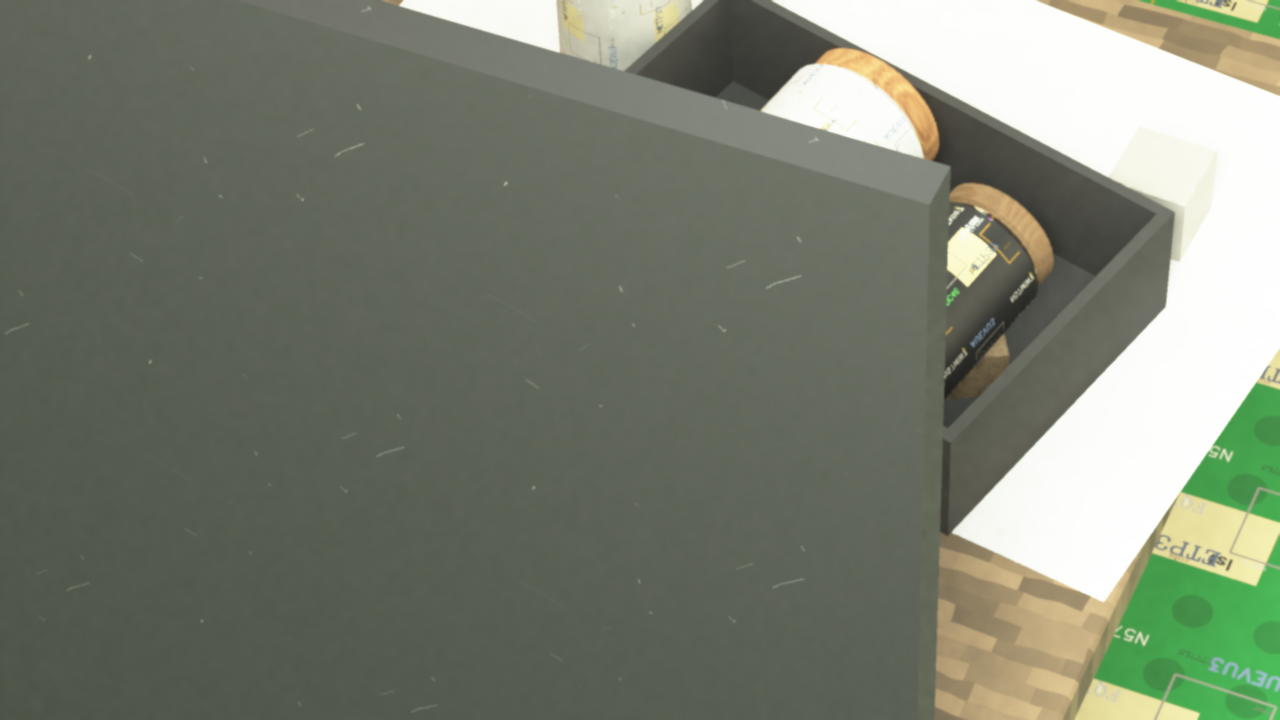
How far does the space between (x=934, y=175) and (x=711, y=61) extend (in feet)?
2.81

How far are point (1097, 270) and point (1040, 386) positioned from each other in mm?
126

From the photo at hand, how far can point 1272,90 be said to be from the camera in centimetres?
225.6

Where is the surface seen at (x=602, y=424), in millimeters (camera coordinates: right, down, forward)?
(-15, 25, 1559)

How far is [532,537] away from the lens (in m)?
1.64

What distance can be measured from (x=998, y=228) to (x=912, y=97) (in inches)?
3.96

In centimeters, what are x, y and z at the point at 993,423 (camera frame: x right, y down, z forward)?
(18.1, 3.2, 202.9)

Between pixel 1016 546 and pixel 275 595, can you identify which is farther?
pixel 1016 546

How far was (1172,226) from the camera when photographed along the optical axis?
82.70 inches

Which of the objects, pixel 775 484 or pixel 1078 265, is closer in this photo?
pixel 775 484

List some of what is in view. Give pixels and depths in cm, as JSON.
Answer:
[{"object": "cube", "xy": [1171, 180], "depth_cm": 214.9}]

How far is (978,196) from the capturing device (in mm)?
2066

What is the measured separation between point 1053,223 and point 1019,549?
0.21 meters

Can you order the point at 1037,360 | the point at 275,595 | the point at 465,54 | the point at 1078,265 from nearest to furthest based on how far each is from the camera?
the point at 465,54 → the point at 275,595 → the point at 1037,360 → the point at 1078,265

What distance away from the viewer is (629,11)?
2.18 m

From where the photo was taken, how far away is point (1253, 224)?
2.19 m

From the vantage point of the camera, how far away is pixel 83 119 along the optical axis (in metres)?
1.56

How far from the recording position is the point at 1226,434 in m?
2.89
